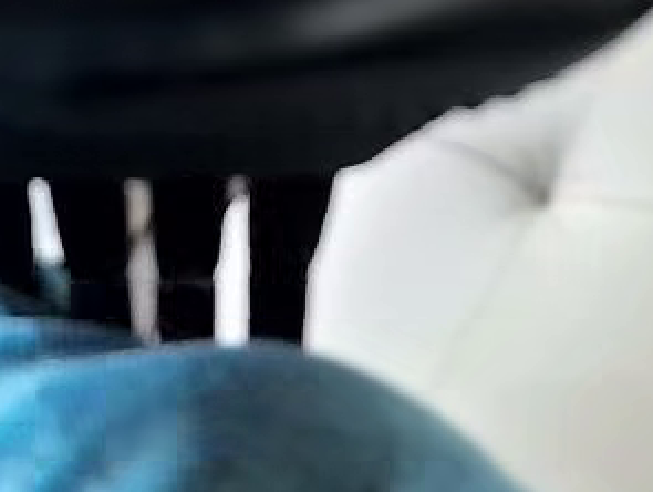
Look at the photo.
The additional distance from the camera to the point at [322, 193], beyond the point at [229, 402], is 2.3cm.
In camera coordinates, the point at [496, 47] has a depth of 6.7cm.
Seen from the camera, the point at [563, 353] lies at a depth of 39.7cm.
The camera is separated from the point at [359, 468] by 9.8cm.
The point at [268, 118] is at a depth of 6.9cm.
